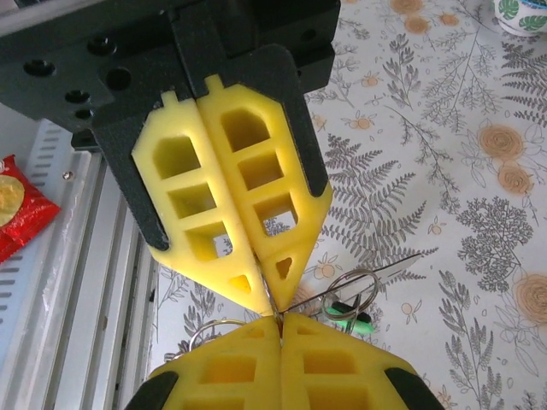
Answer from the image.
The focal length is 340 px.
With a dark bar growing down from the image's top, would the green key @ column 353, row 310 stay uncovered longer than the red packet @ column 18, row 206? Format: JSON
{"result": "yes"}
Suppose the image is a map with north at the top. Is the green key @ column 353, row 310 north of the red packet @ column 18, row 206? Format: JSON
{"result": "no"}
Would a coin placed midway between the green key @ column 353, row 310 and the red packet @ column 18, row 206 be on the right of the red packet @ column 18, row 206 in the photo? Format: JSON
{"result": "yes"}
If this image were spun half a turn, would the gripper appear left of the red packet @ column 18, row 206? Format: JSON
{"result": "yes"}
